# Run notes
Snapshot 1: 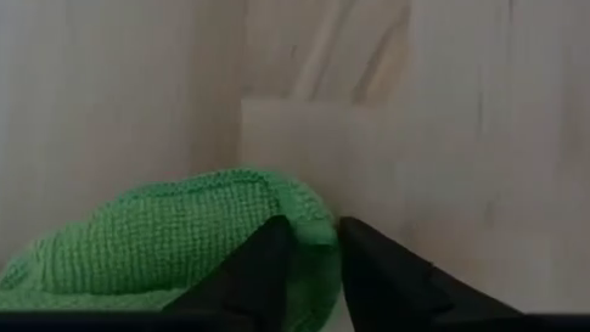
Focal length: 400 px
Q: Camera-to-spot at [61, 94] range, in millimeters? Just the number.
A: 100
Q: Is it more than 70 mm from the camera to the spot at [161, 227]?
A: Yes.
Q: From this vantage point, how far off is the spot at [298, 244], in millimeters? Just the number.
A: 95
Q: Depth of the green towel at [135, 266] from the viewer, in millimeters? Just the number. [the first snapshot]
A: 91
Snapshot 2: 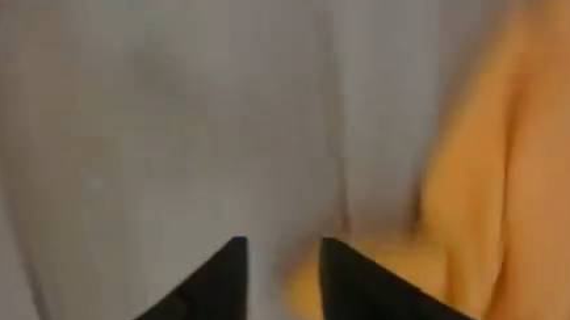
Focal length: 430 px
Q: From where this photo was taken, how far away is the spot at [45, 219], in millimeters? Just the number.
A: 159
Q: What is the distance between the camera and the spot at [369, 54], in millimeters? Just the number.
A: 194
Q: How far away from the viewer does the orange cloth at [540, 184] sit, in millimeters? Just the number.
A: 204
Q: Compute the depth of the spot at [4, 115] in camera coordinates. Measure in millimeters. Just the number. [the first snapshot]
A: 99
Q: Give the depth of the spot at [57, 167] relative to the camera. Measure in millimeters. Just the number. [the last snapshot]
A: 158
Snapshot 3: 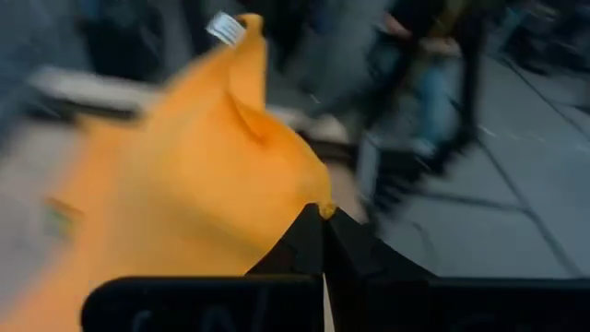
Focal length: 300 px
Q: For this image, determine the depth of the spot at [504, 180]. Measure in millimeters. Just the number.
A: 2088
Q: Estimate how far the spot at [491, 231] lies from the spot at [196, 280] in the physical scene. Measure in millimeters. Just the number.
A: 2058
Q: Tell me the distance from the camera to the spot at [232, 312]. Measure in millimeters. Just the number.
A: 36
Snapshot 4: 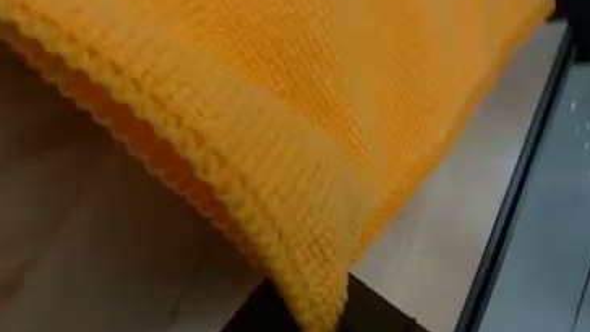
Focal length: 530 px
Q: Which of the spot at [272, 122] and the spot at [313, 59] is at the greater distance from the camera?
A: spot at [313, 59]
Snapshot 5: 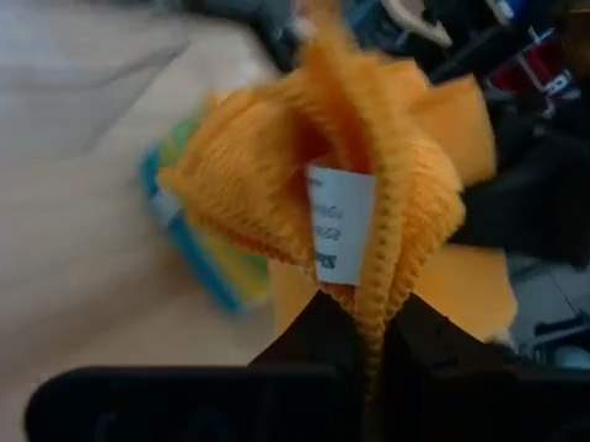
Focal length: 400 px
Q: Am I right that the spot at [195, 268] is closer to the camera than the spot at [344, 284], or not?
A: No.
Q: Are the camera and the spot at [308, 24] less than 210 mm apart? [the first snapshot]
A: Yes.
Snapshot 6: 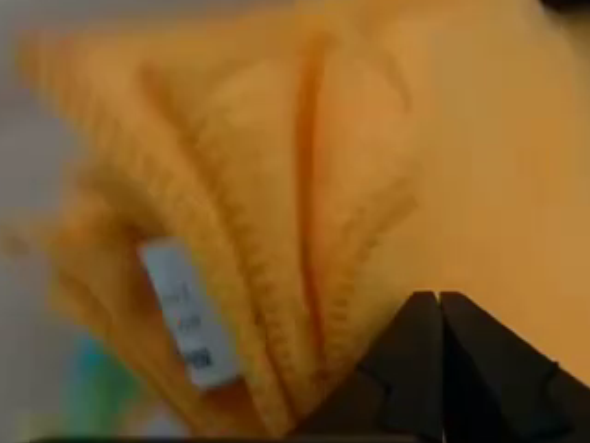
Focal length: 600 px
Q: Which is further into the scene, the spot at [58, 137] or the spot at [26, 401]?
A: spot at [58, 137]
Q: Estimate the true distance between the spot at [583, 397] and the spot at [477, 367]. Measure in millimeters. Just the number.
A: 13
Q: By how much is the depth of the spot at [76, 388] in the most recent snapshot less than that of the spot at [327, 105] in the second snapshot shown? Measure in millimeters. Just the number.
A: 39
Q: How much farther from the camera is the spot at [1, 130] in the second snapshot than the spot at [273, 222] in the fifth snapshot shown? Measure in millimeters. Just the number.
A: 58
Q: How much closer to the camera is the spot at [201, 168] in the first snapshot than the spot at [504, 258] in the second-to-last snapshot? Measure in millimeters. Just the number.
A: 95
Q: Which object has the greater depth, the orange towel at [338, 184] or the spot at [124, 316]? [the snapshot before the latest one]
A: spot at [124, 316]
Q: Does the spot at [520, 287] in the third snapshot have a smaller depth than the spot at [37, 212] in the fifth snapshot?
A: Yes.
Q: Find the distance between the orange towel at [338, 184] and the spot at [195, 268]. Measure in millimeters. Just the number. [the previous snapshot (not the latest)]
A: 236
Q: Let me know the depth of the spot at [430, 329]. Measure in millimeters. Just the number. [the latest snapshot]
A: 85
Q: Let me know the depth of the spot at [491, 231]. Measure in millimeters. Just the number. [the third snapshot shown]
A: 1714
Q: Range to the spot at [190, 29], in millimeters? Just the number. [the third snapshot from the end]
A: 93
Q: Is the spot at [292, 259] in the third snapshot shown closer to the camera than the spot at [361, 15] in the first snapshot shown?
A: Yes.
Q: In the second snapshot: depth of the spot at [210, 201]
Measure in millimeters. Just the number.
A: 180
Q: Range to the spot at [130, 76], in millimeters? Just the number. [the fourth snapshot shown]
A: 75
